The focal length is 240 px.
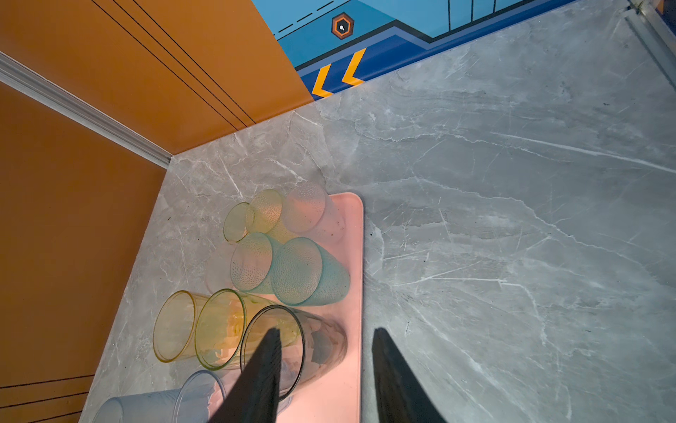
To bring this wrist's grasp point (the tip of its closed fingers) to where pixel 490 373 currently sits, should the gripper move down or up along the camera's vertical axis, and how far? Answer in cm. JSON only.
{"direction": "down", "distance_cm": 12.8}

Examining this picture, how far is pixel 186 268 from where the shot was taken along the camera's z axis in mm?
577

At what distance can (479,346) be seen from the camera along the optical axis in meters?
0.285

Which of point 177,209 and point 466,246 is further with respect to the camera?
point 177,209

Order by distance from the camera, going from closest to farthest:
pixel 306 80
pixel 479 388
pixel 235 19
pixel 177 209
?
pixel 479 388 → pixel 235 19 → pixel 306 80 → pixel 177 209

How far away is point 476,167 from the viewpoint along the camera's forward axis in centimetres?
36.3

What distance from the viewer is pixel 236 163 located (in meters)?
0.645

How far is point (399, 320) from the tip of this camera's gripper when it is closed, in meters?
0.274

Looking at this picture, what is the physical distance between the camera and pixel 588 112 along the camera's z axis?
0.323 metres

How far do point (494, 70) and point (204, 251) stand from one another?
2.259 feet

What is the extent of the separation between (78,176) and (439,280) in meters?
0.921

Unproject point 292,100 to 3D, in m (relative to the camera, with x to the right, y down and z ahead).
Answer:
(-0.102, -0.261, 0.629)

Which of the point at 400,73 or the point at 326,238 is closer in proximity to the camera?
the point at 326,238

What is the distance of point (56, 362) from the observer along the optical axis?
1.870ft

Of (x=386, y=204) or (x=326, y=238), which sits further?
(x=386, y=204)

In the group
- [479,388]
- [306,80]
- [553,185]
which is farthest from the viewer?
[306,80]

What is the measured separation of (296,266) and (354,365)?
6.36 inches

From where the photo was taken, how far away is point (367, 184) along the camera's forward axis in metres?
0.437

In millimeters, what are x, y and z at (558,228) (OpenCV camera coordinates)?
(281, 26, 292)

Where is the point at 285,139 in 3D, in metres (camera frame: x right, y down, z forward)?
(-0.113, -0.156, 0.590)

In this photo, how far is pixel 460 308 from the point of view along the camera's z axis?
1.008ft

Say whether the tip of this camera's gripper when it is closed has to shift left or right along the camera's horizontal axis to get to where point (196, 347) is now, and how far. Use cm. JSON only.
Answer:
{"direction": "left", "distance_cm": 16.6}

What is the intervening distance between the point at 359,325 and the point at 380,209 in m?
0.173

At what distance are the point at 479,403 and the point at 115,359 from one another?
765 mm

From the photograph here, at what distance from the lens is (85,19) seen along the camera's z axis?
476 mm

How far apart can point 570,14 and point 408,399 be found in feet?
1.948

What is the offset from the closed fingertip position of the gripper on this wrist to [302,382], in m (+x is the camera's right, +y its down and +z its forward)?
(-0.028, 0.111, 0.138)
